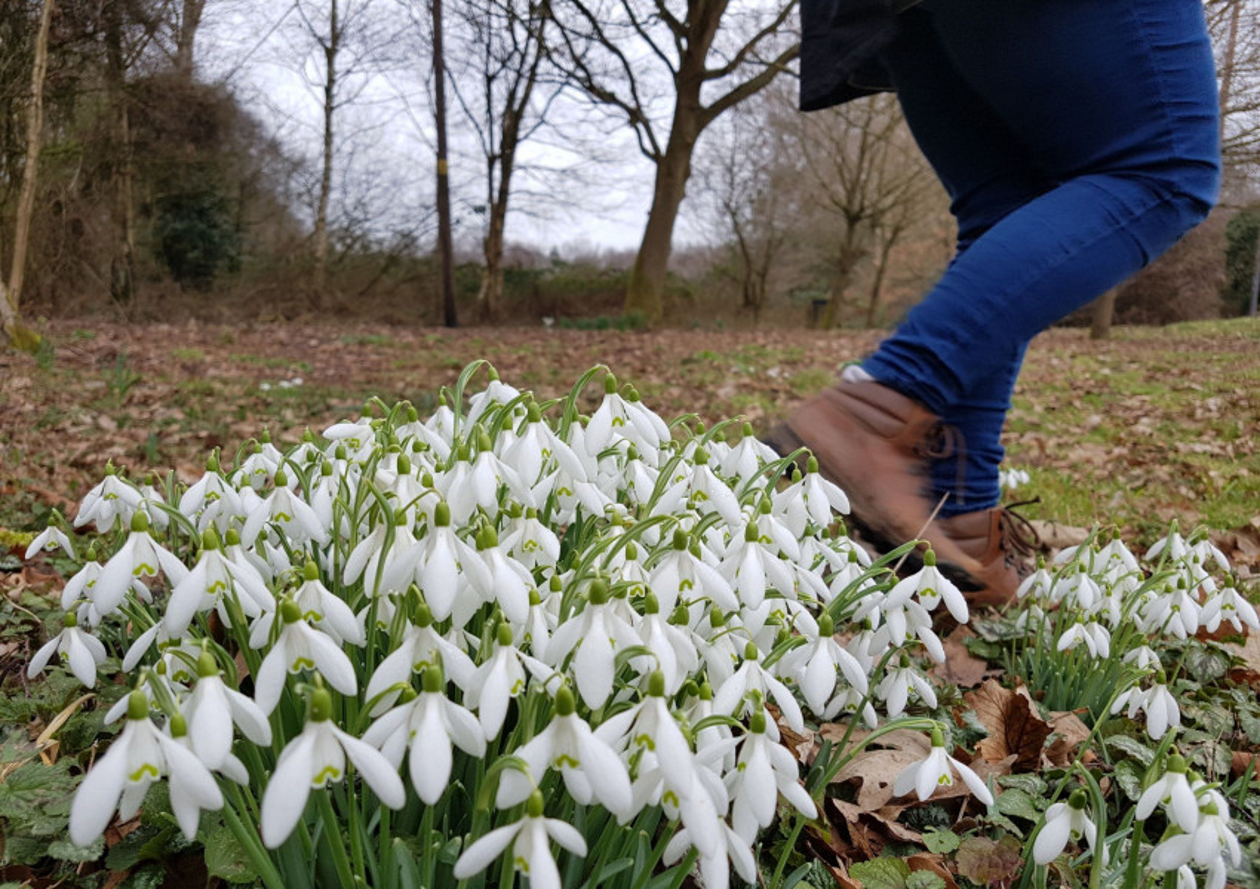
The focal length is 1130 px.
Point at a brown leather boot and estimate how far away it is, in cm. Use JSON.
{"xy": [879, 464], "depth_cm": 111.6}
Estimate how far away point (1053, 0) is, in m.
1.05
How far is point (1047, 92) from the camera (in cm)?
108.3
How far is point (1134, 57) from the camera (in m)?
1.03
